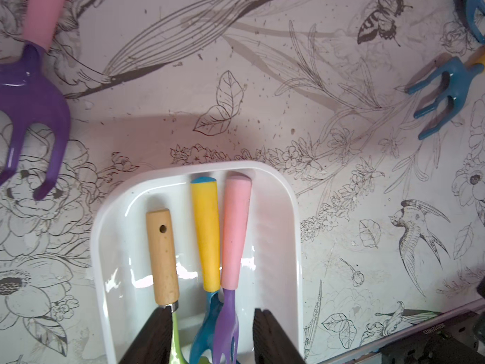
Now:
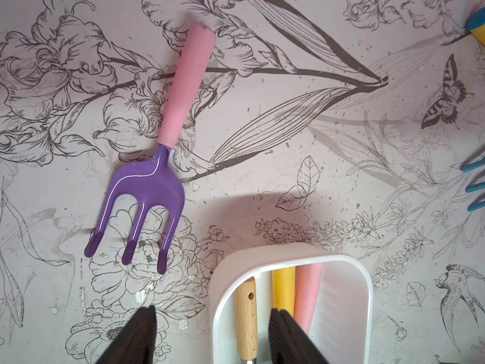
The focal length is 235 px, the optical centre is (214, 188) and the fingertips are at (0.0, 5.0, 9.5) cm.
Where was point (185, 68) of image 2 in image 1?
out of view
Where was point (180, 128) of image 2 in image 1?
[56, 28]
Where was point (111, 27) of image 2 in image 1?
out of view
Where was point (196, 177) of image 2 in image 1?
[88, 92]
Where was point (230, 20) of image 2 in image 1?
out of view
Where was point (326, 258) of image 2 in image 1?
[236, 165]
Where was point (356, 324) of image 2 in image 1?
[287, 254]
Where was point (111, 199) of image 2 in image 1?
out of view
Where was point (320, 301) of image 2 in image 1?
[256, 240]
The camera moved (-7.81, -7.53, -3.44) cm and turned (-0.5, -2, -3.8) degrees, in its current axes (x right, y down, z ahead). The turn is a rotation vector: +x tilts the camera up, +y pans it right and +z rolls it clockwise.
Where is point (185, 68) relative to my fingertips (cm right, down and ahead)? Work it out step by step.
In image 1: out of view, so can't triangulate
Depth by eye ≈ 20.2 cm
Right of the camera ≈ -2.4 cm
Down from the camera ≈ -9.7 cm
From the fingertips = (right, down, depth) − fingertips = (-2.4, -9.7, 20.2) − (0.0, 5.0, 9.5) = (-2.4, -14.7, 10.7) cm
Between the fingers? no
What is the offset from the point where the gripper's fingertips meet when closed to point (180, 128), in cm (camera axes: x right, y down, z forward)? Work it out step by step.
In image 1: (56, 28)
Lens distortion: small
Without the rotation = (56, 28) rotated by (0.5, 2, 3.8) degrees = (77, 19)
Parallax in y = 19 − 128 = -109 px
Pixels from centre = 19 − 188 = -169 px
Depth = (focal length × move down − pixels from centre × move ahead) ÷ parallax = (235 × (-7.53) − (-169) × (-3.44)) ÷ (-109) = (-1769.55 − 581.36) ÷ (-109) = -2350.91 ÷ (-109) = 21.6 cm
Right of the camera ≈ -3.1 cm
Down from the camera ≈ -5.2 cm
From the fingertips = (right, down, depth) − fingertips = (-3.1, -5.2, 21.6) − (0.0, 5.0, 9.5) = (-3.1, -10.2, 12.1) cm
Between the fingers? no
